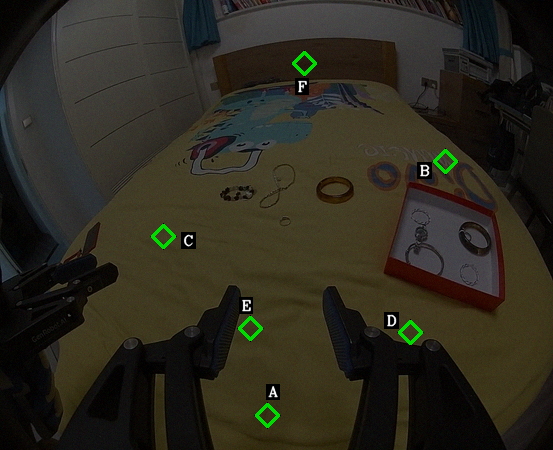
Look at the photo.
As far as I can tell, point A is 0.169m from the camera.
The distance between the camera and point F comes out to 1.308m.
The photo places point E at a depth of 0.249m.
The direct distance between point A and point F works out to 1.977m.
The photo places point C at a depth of 0.412m.
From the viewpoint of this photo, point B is 0.453m away.
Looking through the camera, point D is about 0.204m away.
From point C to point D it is 0.474m.
